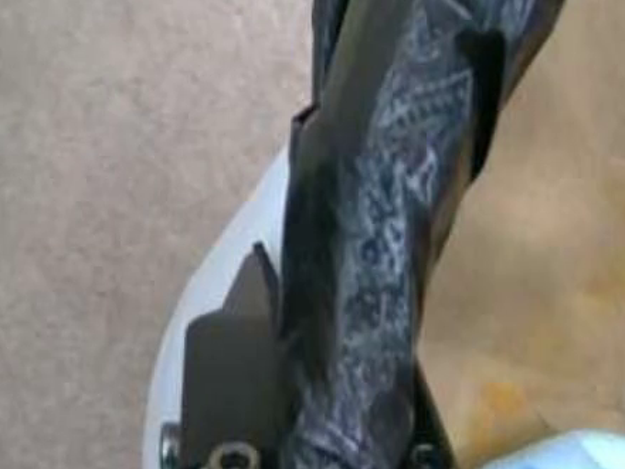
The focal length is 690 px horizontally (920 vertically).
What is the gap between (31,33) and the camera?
40.9 centimetres

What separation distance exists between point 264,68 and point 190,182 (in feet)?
0.278

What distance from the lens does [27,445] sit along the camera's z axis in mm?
370

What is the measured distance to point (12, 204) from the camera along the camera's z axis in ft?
1.271

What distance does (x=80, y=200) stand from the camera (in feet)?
1.335

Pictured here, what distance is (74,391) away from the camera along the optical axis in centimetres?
38.7

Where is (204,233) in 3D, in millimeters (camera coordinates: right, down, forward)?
(-70, -1, 443)

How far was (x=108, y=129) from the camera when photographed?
0.423m

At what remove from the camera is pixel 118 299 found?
16.10 inches

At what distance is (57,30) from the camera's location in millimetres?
417

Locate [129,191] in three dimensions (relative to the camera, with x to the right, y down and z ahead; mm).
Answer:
(-114, -20, 424)

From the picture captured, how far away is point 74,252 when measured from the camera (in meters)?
0.400

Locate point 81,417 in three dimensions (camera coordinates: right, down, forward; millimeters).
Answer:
(-135, 80, 387)
